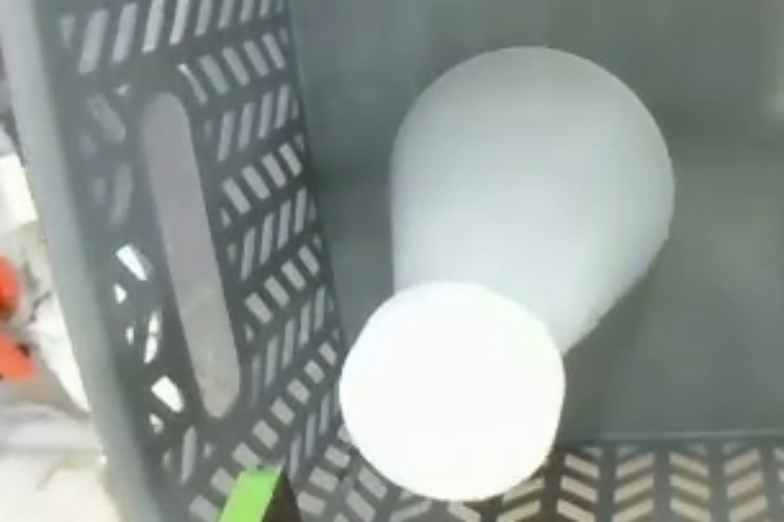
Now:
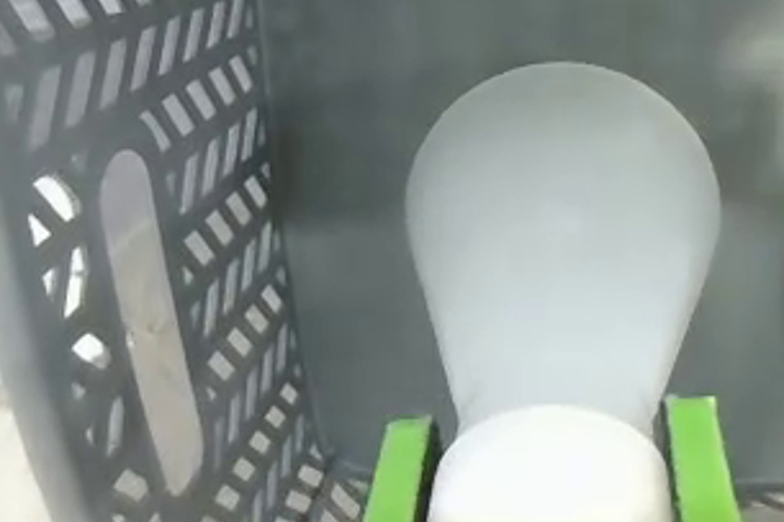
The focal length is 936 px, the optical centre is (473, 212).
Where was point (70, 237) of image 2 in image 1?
[116, 154]
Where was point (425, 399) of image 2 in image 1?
hidden
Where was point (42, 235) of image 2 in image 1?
[91, 147]
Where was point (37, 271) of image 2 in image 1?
[87, 177]
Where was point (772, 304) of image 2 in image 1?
[776, 247]
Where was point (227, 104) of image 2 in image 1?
[261, 75]
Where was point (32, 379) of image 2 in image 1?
[78, 274]
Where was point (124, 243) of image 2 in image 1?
[165, 174]
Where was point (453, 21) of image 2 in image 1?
out of view
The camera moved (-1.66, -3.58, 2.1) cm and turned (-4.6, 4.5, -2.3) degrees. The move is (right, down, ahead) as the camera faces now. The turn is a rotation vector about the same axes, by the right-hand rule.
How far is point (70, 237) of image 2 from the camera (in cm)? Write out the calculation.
Same point in image 1: (116, 154)
Lens distortion: too large to triangulate
Depth by eye: about 16.6 cm
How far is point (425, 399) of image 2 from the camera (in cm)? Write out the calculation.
Same point in image 1: hidden, so can't triangulate
Depth by eye: about 29.4 cm
